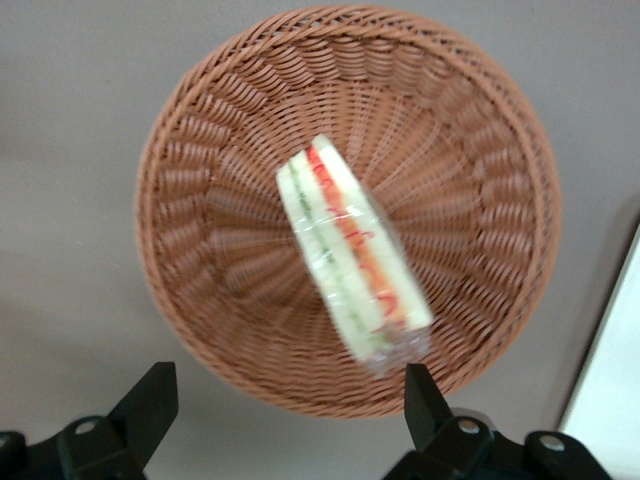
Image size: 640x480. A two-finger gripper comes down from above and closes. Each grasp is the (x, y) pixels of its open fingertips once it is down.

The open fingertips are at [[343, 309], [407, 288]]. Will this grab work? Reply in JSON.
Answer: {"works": false, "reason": "too_narrow"}

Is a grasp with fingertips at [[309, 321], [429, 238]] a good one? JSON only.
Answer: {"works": true}

